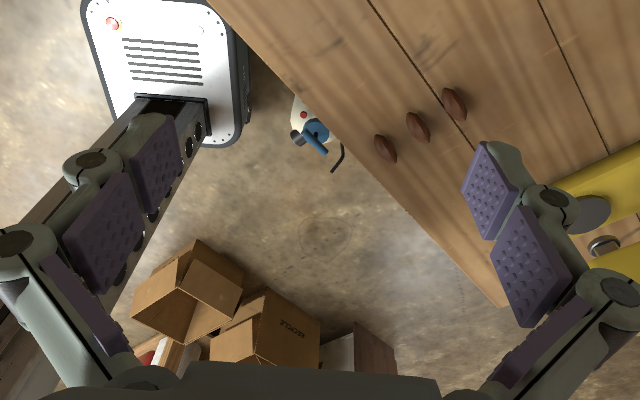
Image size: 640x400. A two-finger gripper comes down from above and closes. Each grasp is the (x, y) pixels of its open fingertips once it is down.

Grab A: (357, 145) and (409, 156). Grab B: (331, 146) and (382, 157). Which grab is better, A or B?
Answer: A

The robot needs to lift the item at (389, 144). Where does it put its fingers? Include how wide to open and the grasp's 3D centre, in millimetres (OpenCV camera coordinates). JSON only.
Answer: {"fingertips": [[370, 154], [400, 137]], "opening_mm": 42, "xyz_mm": [78, -65, 453]}

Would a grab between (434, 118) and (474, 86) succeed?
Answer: Yes

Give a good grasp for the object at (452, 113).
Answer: [[437, 115], [468, 87]]

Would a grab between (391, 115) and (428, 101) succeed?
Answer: No

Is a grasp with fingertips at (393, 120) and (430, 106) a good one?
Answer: No

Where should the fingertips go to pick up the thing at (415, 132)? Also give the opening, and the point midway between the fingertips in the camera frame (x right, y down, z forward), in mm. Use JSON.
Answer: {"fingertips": [[404, 137], [432, 112]], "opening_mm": 42, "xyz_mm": [113, -86, 433]}

